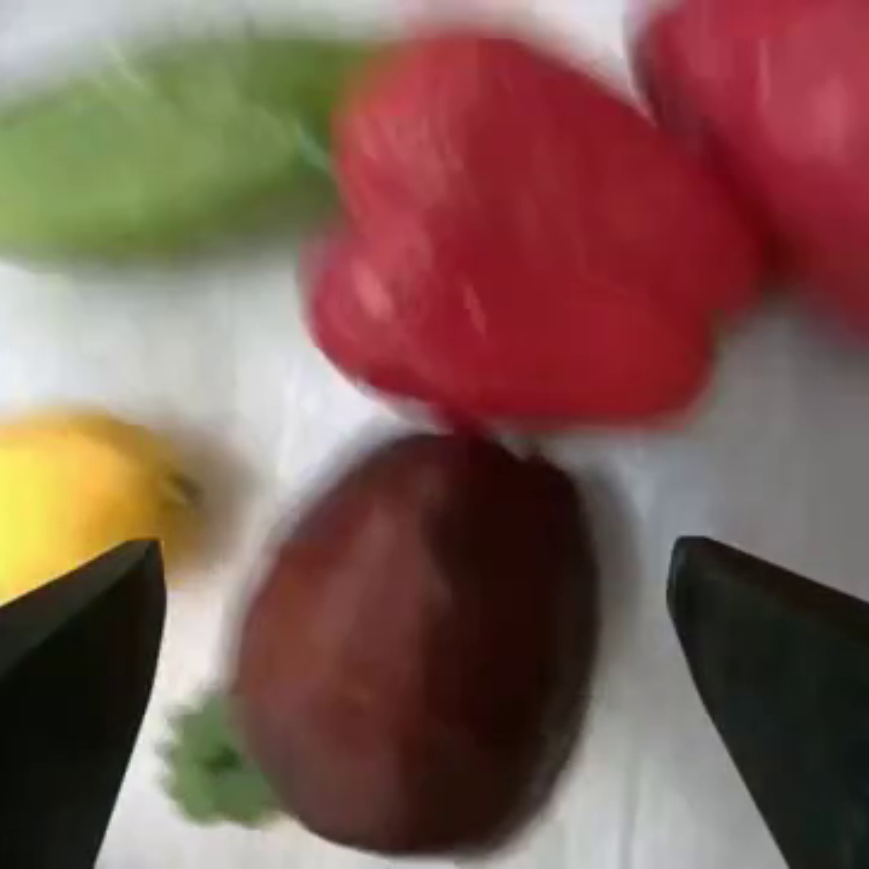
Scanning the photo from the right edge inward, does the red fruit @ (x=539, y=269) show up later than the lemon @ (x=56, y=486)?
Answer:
no
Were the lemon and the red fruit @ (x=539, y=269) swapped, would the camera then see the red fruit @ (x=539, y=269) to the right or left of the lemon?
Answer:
left
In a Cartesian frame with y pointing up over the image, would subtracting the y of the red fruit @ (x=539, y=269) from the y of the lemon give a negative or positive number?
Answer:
negative
